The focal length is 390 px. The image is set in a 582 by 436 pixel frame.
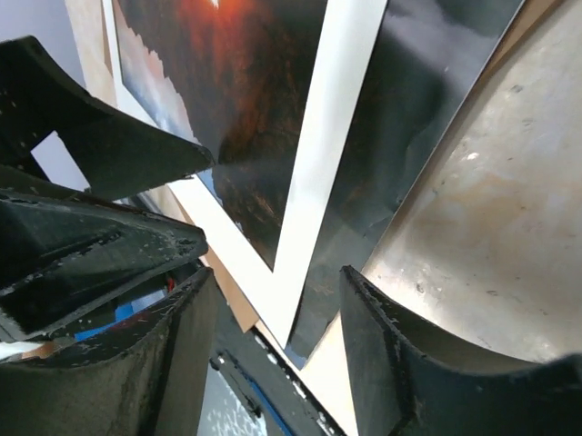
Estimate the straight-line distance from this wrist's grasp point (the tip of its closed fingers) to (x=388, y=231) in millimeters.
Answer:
45

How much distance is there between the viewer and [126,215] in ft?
0.500

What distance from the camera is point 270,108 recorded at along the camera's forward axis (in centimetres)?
18.3

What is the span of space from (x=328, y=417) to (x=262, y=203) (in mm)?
140

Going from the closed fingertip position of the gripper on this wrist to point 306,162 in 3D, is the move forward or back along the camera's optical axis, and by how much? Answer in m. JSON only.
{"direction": "forward", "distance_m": 0.024}

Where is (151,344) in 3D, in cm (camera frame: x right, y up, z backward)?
(-2.8, -2.5, -7.7)

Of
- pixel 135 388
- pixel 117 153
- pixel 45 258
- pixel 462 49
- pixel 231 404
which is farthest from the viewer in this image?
pixel 231 404

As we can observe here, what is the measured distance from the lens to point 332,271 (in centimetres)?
18.4

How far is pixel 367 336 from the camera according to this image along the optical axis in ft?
0.311

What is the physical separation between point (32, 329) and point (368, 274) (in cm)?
13.8

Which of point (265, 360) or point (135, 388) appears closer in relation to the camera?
point (135, 388)

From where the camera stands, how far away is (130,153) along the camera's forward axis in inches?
9.25

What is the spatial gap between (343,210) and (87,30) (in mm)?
402

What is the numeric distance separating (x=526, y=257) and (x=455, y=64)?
57 mm

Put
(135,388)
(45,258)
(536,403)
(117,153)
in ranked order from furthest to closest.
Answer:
(117,153)
(45,258)
(135,388)
(536,403)

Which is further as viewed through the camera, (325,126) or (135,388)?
(325,126)

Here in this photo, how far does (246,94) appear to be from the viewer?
0.196 meters

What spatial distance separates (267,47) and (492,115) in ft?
0.338

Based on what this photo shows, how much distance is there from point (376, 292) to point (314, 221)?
0.072m

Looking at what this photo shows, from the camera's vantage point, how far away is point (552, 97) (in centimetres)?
9.1

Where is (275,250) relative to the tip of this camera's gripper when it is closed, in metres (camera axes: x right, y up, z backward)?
(-0.004, 0.003, -0.074)

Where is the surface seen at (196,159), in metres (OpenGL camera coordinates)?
(-0.058, 0.036, -0.242)

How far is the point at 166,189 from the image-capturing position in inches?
14.39

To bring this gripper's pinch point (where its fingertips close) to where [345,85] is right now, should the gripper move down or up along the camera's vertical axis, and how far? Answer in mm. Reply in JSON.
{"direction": "up", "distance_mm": 68}

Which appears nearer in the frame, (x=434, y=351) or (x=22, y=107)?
(x=434, y=351)

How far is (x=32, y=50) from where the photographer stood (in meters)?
0.205

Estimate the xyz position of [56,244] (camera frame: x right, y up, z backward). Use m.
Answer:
(-0.091, -0.010, -0.151)
